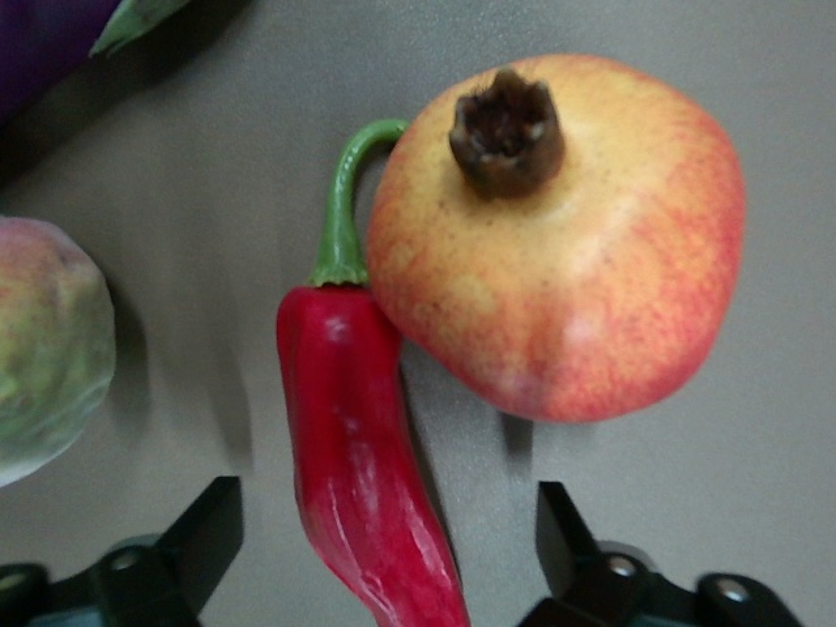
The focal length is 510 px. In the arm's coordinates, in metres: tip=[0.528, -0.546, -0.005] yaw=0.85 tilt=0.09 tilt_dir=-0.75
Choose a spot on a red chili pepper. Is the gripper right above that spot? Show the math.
Red chili pepper: at (359, 446)
Where the gripper would land: (390, 510)
Offset right in the picture ~ -0.004 m
Offset up in the picture ~ 0.038 m
Picture right, in the arm's axes = (cos(yaw), sin(yaw)) = (cos(0.85), sin(0.85)) = (0.660, 0.751)
Picture up, in the arm's axes = (-sin(yaw), cos(yaw)) = (-0.751, 0.660)
Move = offset right * picture right + offset up * picture up = -0.004 * (0.660, 0.751) + 0.038 * (-0.751, 0.660) = (-0.031, 0.022) m
Target = tip + move = (0.528, -0.546) + (-0.031, 0.022) = (0.497, -0.524) m
Distance to move = sqrt((-0.031)**2 + 0.022**2) = 0.038 m
Lined up (within 0.02 m)? 0.038 >= 0.02, so no
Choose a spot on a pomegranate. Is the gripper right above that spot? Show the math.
Pomegranate: at (555, 234)
Where the gripper would land: (390, 510)
Offset right in the picture ~ 0.034 m
Offset up in the picture ~ 0.088 m
Picture right, in the arm's axes = (cos(yaw), sin(yaw)) = (cos(0.85), sin(0.85)) = (0.660, 0.751)
Picture up, in the arm's axes = (-sin(yaw), cos(yaw)) = (-0.751, 0.660)
Move = offset right * picture right + offset up * picture up = 0.034 * (0.660, 0.751) + 0.088 * (-0.751, 0.660) = (-0.044, 0.084) m
Target = tip + move = (0.528, -0.546) + (-0.044, 0.084) = (0.484, -0.462) m
Distance to move = sqrt((-0.044)**2 + 0.084**2) = 0.095 m
Lined up (within 0.02 m)? 0.095 >= 0.02, so no
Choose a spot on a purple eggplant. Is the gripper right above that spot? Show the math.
Purple eggplant: at (39, 46)
Where the gripper would land: (390, 510)
Offset right in the picture ~ -0.077 m
Offset up in the picture ~ 0.135 m
Picture right, in the arm's axes = (cos(yaw), sin(yaw)) = (cos(0.85), sin(0.85)) = (0.660, 0.751)
Picture up, in the arm's axes = (-sin(yaw), cos(yaw)) = (-0.751, 0.660)
Move = offset right * picture right + offset up * picture up = -0.077 * (0.660, 0.751) + 0.135 * (-0.751, 0.660) = (-0.152, 0.031) m
Target = tip + move = (0.528, -0.546) + (-0.152, 0.031) = (0.376, -0.515) m
Distance to move = sqrt((-0.152)**2 + 0.031**2) = 0.155 m
Lined up (within 0.02 m)? 0.155 >= 0.02, so no
